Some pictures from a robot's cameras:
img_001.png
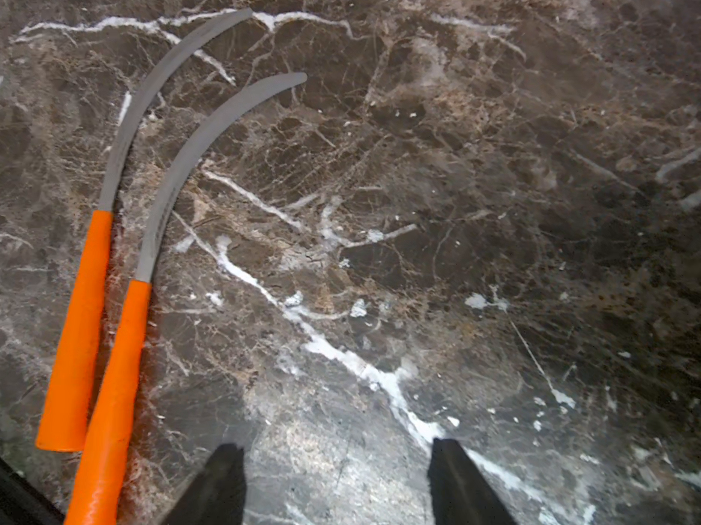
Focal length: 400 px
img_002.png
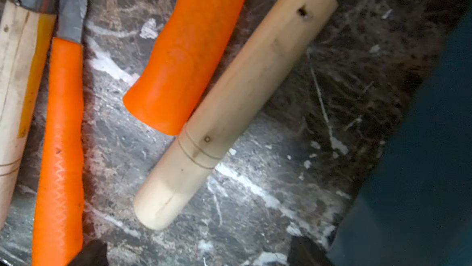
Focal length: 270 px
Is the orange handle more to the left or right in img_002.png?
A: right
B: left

B

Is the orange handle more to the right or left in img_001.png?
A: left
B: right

A

